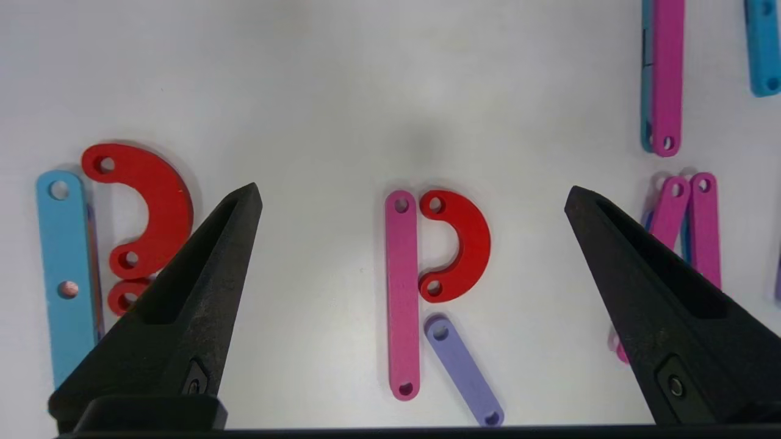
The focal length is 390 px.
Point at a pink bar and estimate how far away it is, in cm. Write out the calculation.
Position in the image: (399, 202)
Endpoints: (400, 191), (405, 400)
Apparent size = sqrt((405 - 400)^2 + (400 - 191)^2) = 209 px
Actual size ≈ 13.0 cm
Depth = focal length * actual size / apparent size = 390 * 13.0 / 209 = 24.3 cm
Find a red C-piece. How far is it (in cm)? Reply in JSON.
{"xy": [456, 212], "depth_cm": 24.2}
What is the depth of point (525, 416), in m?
0.27
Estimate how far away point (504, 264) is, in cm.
25.5
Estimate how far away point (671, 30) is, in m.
0.25
